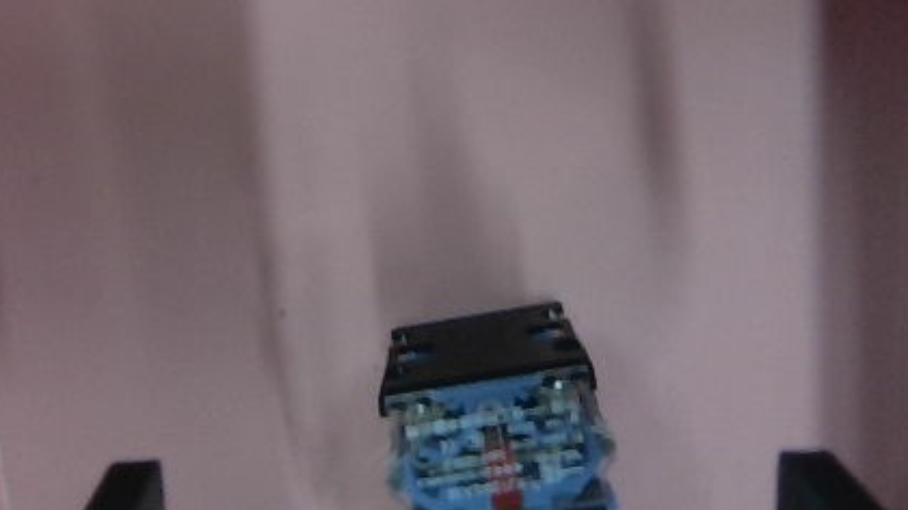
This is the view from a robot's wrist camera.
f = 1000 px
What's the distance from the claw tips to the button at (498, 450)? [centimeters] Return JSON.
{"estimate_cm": 0.7}
